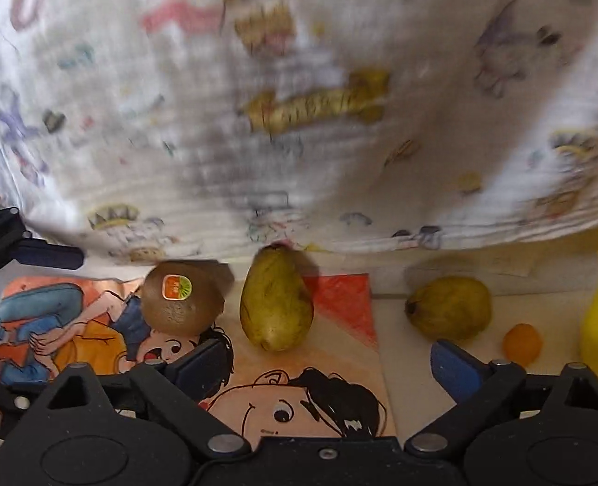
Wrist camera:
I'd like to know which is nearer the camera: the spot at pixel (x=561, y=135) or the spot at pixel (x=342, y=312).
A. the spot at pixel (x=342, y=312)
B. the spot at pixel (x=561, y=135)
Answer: B
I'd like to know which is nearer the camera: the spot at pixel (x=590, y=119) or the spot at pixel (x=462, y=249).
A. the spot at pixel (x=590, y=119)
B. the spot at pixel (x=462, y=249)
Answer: A
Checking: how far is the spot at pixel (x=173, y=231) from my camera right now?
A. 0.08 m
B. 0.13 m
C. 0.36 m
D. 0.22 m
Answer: D
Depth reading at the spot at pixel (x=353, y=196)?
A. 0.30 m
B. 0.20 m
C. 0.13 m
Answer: B
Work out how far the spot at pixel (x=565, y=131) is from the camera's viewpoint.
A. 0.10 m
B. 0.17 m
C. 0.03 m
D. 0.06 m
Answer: B
